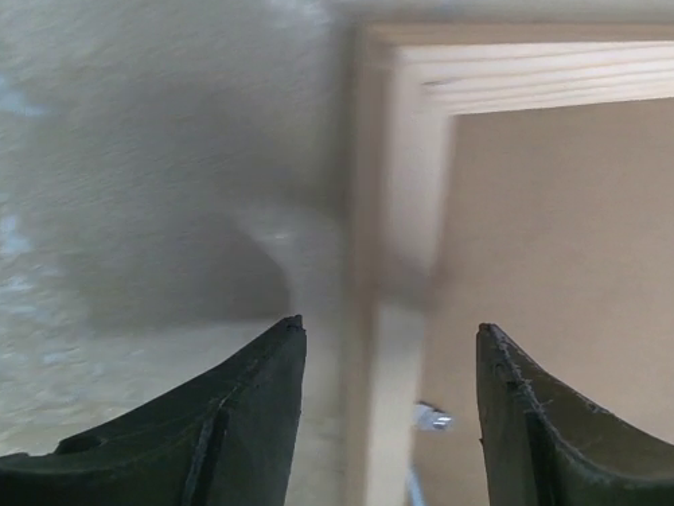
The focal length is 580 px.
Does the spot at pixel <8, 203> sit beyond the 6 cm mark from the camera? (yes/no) yes
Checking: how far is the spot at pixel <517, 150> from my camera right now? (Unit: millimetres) about 147 mm
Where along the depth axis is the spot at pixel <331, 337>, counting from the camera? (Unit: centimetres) about 16.8 cm
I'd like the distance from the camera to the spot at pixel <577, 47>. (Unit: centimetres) about 12.2 cm
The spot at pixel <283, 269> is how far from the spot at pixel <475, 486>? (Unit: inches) about 5.2 in
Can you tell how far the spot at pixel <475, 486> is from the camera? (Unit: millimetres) about 224 mm
